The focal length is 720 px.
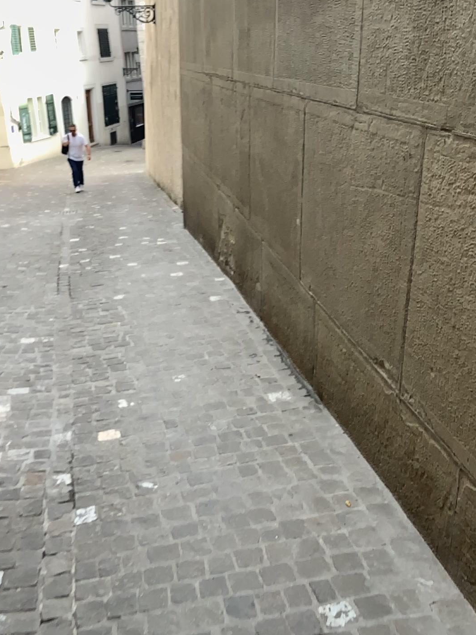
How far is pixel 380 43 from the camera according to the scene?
2.44m

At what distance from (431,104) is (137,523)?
1.69m

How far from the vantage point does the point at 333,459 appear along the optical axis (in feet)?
9.57

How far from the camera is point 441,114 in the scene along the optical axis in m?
2.06

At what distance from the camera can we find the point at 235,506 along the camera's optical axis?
2.63 metres

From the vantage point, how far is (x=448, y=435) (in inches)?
83.4

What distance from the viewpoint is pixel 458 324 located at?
2.02 m

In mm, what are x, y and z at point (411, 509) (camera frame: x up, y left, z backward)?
(-656, -590, -2483)

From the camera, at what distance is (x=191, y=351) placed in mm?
4293

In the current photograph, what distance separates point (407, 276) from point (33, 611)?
1556 millimetres

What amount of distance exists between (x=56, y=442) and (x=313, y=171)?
5.53 feet

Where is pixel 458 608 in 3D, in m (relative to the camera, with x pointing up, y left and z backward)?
(-0.82, -0.62, -2.07)

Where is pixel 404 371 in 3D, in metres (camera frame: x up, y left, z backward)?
(-0.18, -0.55, -2.43)

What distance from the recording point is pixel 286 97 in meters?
3.67

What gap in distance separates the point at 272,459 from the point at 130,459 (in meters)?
0.60

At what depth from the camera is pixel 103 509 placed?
2.68 m

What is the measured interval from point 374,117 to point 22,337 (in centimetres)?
291

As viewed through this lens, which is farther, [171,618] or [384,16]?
[384,16]

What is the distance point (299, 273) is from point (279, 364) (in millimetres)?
613
